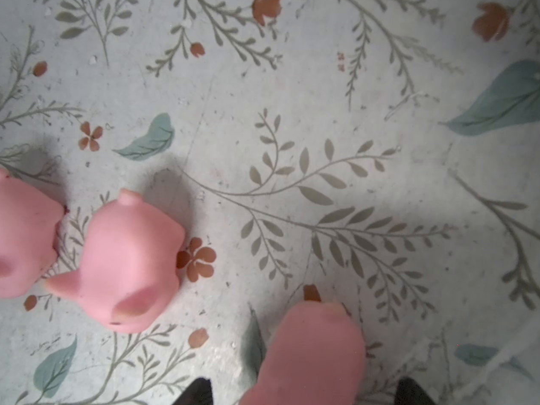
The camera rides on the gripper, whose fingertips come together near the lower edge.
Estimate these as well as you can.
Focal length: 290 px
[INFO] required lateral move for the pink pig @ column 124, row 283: Left.
